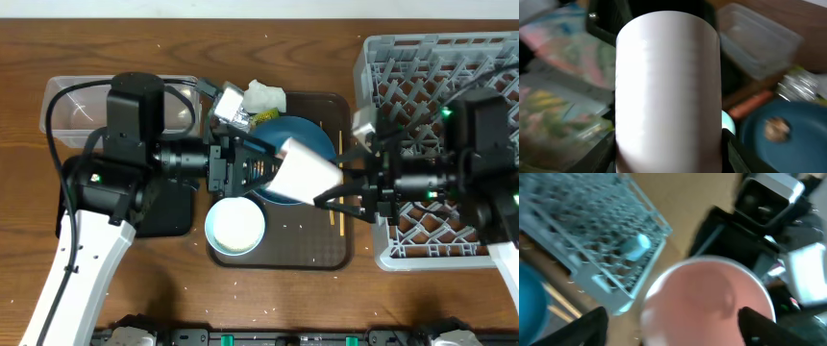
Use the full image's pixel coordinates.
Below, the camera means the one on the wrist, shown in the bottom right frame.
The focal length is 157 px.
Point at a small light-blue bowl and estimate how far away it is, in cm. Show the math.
Location: (637, 245)
Opposite edges: (624, 256), (648, 238)
Size in the image = √((648 - 624)² + (256 - 238)²) = 30 px
Real size ≈ 10.2 cm
Depth = focal length × real size / size in the image = 157 × 10.2 / 30 = 53.4 cm
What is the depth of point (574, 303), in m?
0.374
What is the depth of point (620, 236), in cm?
58.7
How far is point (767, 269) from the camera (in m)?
0.167
